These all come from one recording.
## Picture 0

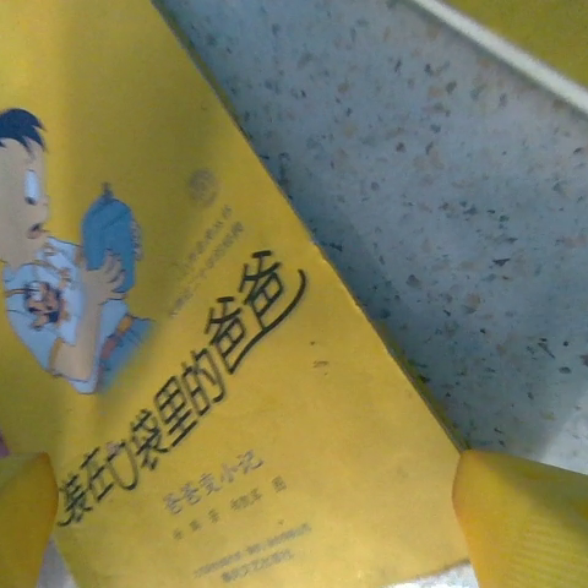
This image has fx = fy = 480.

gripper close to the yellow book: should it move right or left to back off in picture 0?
right
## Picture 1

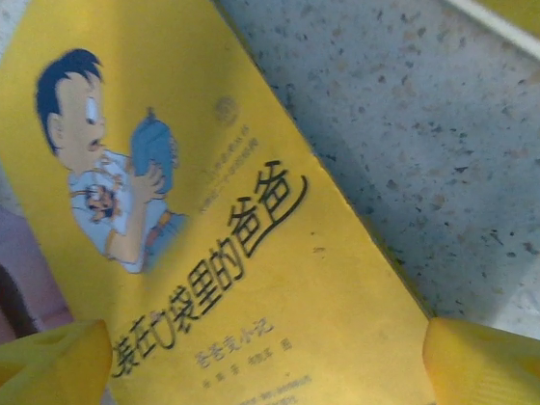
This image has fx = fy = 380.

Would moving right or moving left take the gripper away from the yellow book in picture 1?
right
